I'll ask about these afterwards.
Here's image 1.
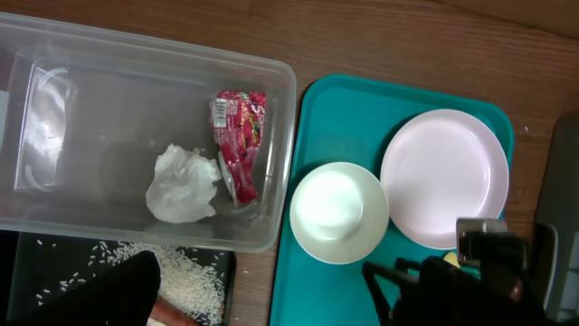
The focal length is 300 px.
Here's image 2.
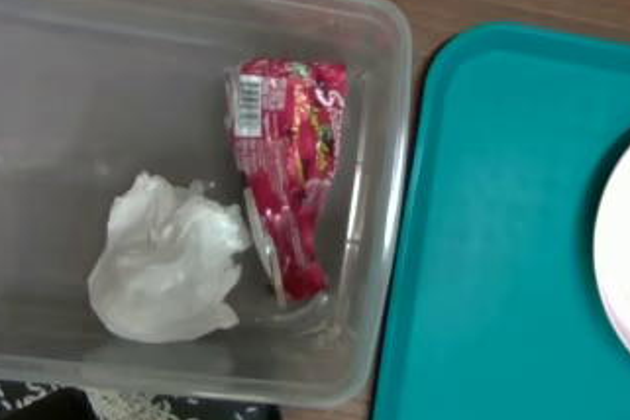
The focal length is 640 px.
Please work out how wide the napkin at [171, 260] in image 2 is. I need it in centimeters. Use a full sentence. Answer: To grasp the napkin at [171, 260] in image 2, the gripper must open about 7.2 centimeters.
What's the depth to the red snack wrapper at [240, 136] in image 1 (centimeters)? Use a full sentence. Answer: Looking through the camera, the red snack wrapper at [240, 136] in image 1 is about 36.1 centimeters away.
